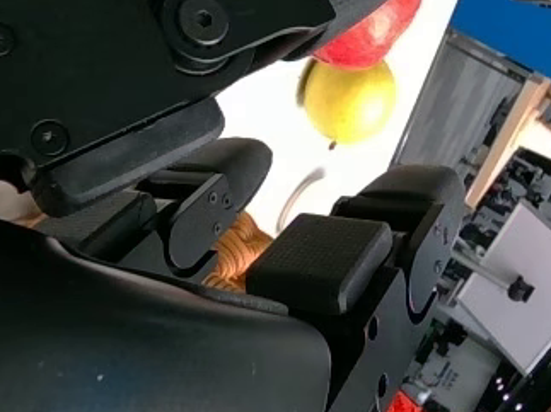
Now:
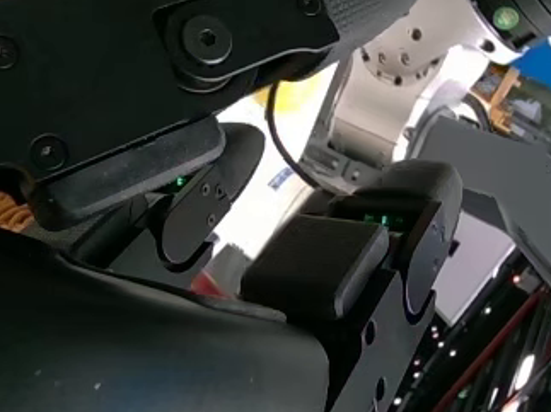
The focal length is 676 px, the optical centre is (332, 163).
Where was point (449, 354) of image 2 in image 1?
[515, 408]
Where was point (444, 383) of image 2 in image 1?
out of view
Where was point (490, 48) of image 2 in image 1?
moved
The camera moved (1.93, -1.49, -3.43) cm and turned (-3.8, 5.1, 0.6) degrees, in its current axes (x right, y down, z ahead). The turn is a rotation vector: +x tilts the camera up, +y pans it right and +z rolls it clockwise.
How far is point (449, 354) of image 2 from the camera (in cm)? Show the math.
Match in image 1: (515, 408)
Lens distortion: small
With the camera's turn undone = (515, 408) rotated by (3.8, -5.1, -0.6) degrees = (451, 353)
Shift in x = 451 − 449 = 2 px, too small to triangulate
Depth ≈ 505.8 cm
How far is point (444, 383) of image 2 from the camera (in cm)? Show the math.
Match in image 1: out of view, so can't triangulate
Depth ≈ 501.4 cm
